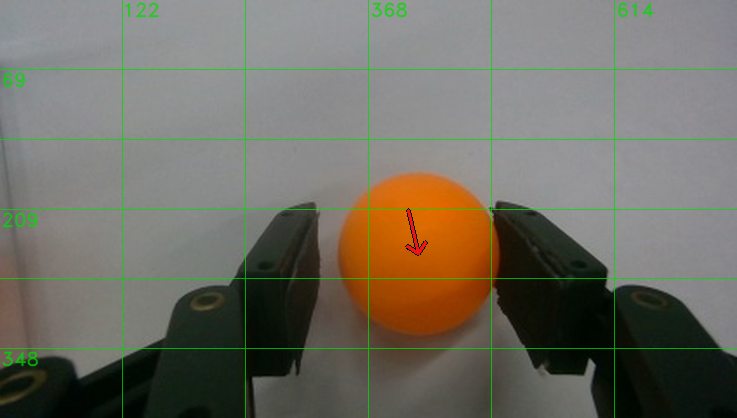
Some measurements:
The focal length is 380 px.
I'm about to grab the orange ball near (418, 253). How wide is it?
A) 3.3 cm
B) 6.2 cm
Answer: A
